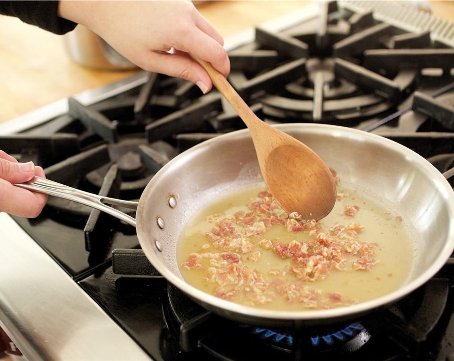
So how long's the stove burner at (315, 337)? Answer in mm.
around 88 mm
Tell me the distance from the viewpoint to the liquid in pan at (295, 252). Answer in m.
around 0.677 m
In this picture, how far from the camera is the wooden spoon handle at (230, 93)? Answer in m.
around 0.730 m
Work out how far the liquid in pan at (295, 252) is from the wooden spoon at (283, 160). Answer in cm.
around 9.0 cm
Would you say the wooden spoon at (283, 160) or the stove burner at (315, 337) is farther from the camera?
the wooden spoon
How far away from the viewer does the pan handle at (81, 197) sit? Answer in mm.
around 660 mm
